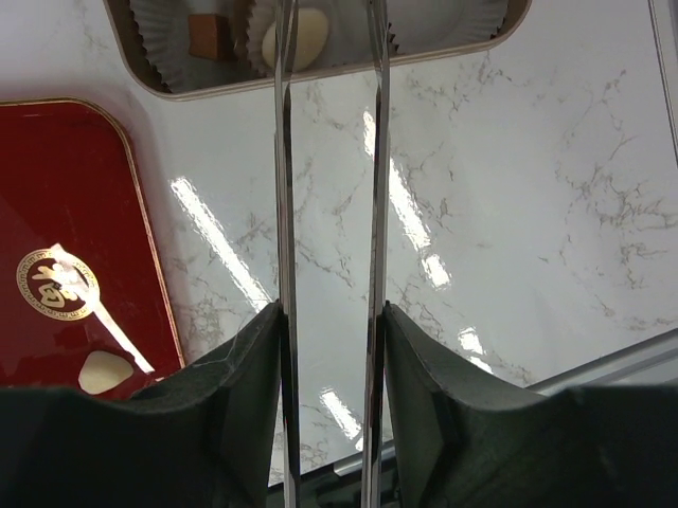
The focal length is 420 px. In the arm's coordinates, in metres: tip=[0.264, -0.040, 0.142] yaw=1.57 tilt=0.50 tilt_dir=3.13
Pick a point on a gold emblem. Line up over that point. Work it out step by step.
Gold emblem: pixel (59, 286)
Where the gripper would land: (332, 214)
Gap right in the picture ≈ -0.190 m
Gap up in the picture ≈ -0.048 m
Picture right, in the arm's axes = (cos(yaw), sin(yaw)) = (cos(1.57), sin(1.57)) = (0.001, 1.000)
Picture up, in the arm's axes = (-sin(yaw), cos(yaw)) = (-1.000, 0.001)
Move = gap right × picture right + gap up × picture up = -0.190 × (0.001, 1.000) + (-0.048) × (-1.000, 0.001) = (0.048, -0.190) m
Goal = tip + move = (0.264, -0.040) + (0.048, -0.190) = (0.312, -0.230) m
Length of the move = √(0.048² + (-0.190)²) = 0.196 m
Already lined up (within 0.02 m)? 0.196 ≥ 0.02, so no
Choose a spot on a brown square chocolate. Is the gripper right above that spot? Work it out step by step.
Brown square chocolate: pixel (208, 29)
Where the gripper would land: (332, 214)
Gap right in the picture ≈ -0.057 m
Gap up in the picture ≈ 0.104 m
Picture right, in the arm's axes = (cos(yaw), sin(yaw)) = (cos(1.57), sin(1.57)) = (0.001, 1.000)
Picture up, in the arm's axes = (-sin(yaw), cos(yaw)) = (-1.000, 0.001)
Move = gap right × picture right + gap up × picture up = -0.057 × (0.001, 1.000) + 0.104 × (-1.000, 0.001) = (-0.104, -0.057) m
Goal = tip + move = (0.264, -0.040) + (-0.104, -0.057) = (0.160, -0.097) m
Length of the move = √((-0.104)² + (-0.057)²) = 0.119 m
Lined up (within 0.02 m)? 0.119 ≥ 0.02, so no
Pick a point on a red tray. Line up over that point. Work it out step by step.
Red tray: pixel (83, 291)
Where the gripper would land: (332, 214)
Gap right in the picture ≈ -0.175 m
Gap up in the picture ≈ -0.053 m
Picture right, in the arm's axes = (cos(yaw), sin(yaw)) = (cos(1.57), sin(1.57)) = (0.001, 1.000)
Picture up, in the arm's axes = (-sin(yaw), cos(yaw)) = (-1.000, 0.001)
Move = gap right × picture right + gap up × picture up = -0.175 × (0.001, 1.000) + (-0.053) × (-1.000, 0.001) = (0.053, -0.175) m
Goal = tip + move = (0.264, -0.040) + (0.053, -0.175) = (0.317, -0.215) m
Length of the move = √(0.053² + (-0.175)²) = 0.183 m
Already lined up (within 0.02 m)? 0.183 ≥ 0.02, so no
